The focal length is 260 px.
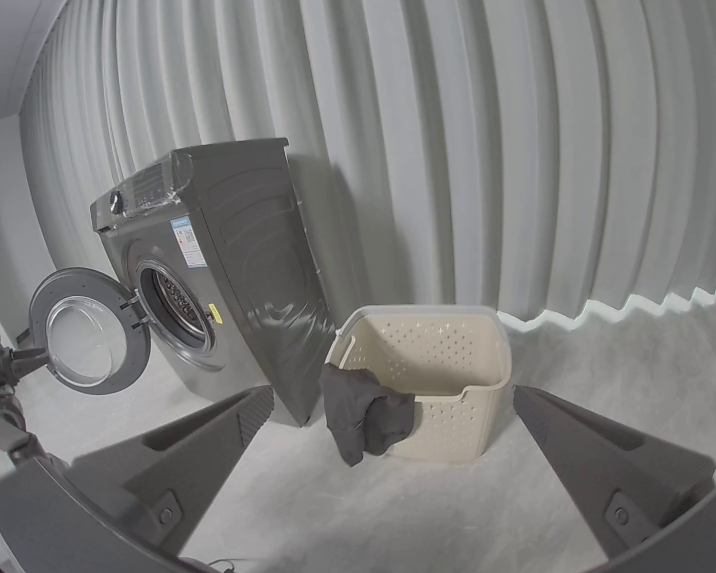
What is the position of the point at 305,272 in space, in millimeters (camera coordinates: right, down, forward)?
(-174, -47, 867)

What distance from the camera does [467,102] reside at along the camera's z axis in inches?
24.39

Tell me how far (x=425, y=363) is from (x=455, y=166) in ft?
2.116

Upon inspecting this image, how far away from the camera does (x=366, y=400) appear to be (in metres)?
0.456

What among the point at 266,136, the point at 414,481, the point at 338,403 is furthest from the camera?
the point at 266,136

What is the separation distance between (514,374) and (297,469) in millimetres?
766

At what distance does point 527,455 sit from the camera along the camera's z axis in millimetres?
550

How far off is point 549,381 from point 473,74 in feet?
3.339

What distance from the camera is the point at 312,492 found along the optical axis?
2.054 ft

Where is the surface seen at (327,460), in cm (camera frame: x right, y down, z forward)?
(-10.1, 51.8, 70.7)

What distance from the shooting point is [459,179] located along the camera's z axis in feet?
2.561

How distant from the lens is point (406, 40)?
1.834 ft

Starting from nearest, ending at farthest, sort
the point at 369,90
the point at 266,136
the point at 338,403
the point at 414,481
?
1. the point at 338,403
2. the point at 414,481
3. the point at 369,90
4. the point at 266,136

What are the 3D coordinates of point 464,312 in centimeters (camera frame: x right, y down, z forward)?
(27.2, 7.2, 63.4)

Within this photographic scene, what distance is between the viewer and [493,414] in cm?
46.3

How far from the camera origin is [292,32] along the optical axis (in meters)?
0.649

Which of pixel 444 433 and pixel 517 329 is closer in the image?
pixel 444 433

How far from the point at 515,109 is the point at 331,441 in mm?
1188

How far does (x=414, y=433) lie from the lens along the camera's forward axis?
1.842 feet

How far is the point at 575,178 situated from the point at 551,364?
2.162 feet

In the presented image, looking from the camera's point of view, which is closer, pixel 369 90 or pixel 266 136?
pixel 369 90

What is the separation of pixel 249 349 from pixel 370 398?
0.339m

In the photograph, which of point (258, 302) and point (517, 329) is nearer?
point (258, 302)
